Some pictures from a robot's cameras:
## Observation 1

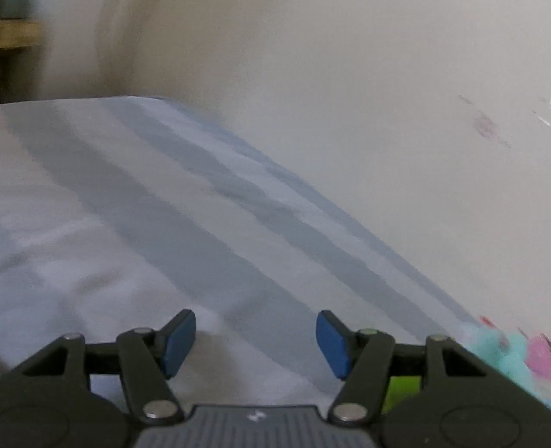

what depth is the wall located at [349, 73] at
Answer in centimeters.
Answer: Relative to the camera, the wall located at [349, 73] sits at a depth of 36.0 centimetres.
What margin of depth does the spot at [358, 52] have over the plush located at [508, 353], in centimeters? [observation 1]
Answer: The depth offset of the spot at [358, 52] relative to the plush located at [508, 353] is 13.2 centimetres.
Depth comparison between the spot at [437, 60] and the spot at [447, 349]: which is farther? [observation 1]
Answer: Given the spot at [437, 60] and the spot at [447, 349], the farther one from the lens is the spot at [437, 60].
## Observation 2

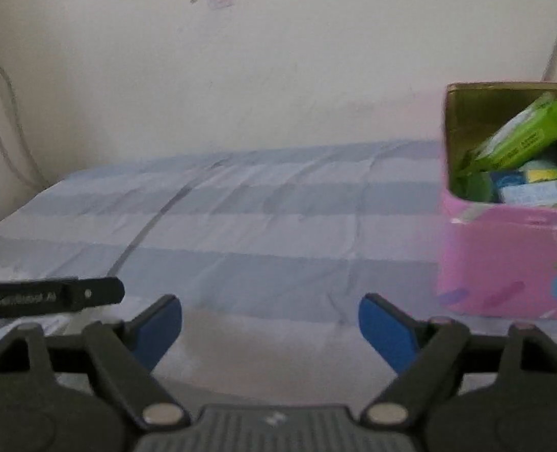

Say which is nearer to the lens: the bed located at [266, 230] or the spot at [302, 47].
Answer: Of the two, the bed located at [266, 230] and the spot at [302, 47], the one nearest the camera is the bed located at [266, 230].
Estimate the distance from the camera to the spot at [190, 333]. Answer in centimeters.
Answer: The depth of the spot at [190, 333] is 25.5 centimetres.
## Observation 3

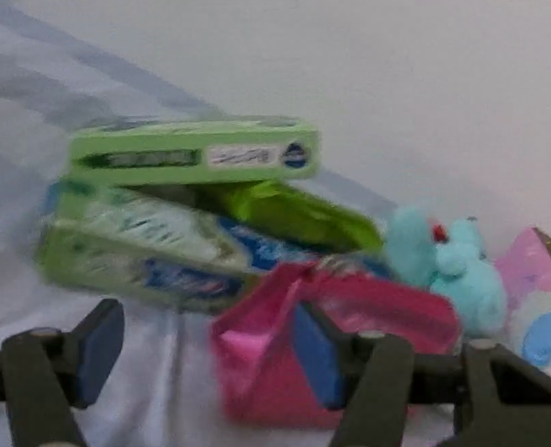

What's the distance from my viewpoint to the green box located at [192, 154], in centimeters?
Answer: The camera sees the green box located at [192, 154] at a depth of 23.4 centimetres.
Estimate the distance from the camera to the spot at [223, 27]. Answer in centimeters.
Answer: Looking through the camera, the spot at [223, 27] is about 43.0 centimetres away.
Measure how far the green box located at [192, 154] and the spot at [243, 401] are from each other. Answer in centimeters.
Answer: The distance of the green box located at [192, 154] from the spot at [243, 401] is about 11.4 centimetres.
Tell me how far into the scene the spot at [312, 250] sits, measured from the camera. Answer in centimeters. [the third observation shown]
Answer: The distance from the camera to the spot at [312, 250] is 26.0 centimetres.
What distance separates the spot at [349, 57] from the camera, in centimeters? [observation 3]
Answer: The camera is separated from the spot at [349, 57] by 44.1 centimetres.
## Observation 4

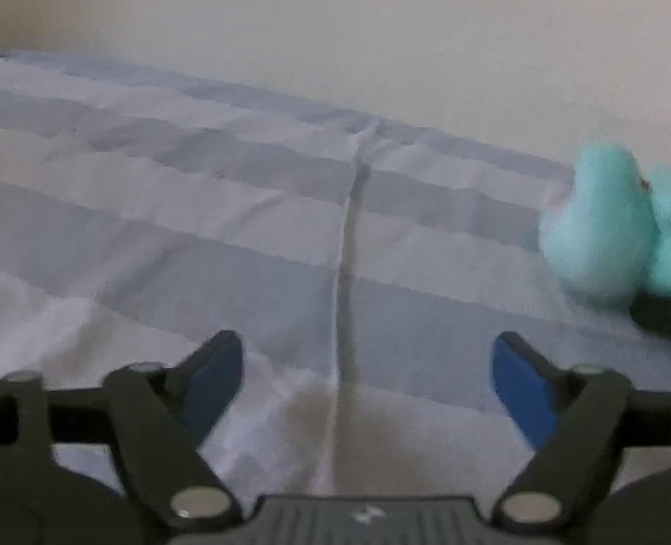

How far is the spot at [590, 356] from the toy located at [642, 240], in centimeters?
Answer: The spot at [590, 356] and the toy located at [642, 240] are 5.8 centimetres apart.
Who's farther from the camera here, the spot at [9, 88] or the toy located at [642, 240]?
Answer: Ranking the spot at [9, 88] and the toy located at [642, 240] by depth, the farther comes out as the spot at [9, 88].
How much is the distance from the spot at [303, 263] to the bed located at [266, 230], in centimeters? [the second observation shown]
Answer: Going straight from the spot at [303, 263] to the bed located at [266, 230] covers 7.2 centimetres.
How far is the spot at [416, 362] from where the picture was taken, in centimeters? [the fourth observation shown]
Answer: The camera sees the spot at [416, 362] at a depth of 20.9 centimetres.
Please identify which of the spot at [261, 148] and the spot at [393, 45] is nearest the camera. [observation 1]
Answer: The spot at [261, 148] and the spot at [393, 45] differ in depth, and the closer of them is the spot at [393, 45].
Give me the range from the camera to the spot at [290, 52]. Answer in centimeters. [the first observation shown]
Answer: Measured from the camera, the spot at [290, 52] is 37.1 centimetres away.
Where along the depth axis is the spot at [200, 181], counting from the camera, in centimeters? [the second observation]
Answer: Looking through the camera, the spot at [200, 181] is about 50.2 centimetres away.
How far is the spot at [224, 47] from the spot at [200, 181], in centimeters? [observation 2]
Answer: In the real scene, the spot at [224, 47] and the spot at [200, 181] are separated by 18.8 centimetres, point to point.
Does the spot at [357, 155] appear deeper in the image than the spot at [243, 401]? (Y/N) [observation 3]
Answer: Y.
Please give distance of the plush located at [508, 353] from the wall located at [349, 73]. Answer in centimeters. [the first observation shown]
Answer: distance from the plush located at [508, 353] to the wall located at [349, 73] is roughly 35.3 centimetres
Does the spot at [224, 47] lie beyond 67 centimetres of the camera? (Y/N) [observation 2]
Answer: N.
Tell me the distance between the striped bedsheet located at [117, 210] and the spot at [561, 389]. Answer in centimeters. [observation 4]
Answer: Measured in 3D, the distance from the striped bedsheet located at [117, 210] to the spot at [561, 389] is 22.8 centimetres.
